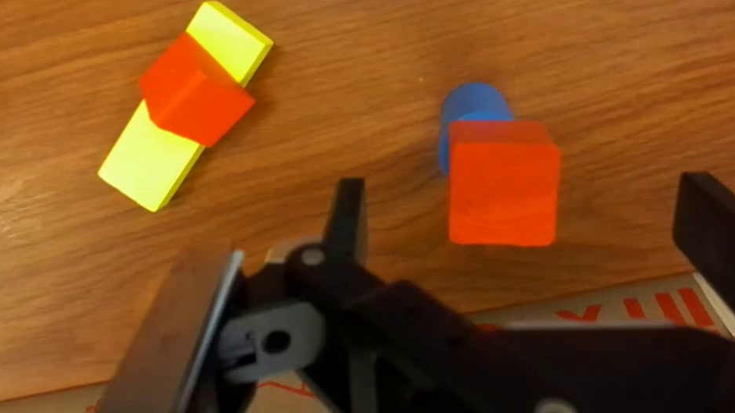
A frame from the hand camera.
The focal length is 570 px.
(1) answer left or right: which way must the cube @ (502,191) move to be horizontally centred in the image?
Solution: Left.
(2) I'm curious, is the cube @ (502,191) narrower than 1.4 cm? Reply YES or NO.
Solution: NO.
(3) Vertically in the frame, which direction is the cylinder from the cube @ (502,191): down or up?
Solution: Up.
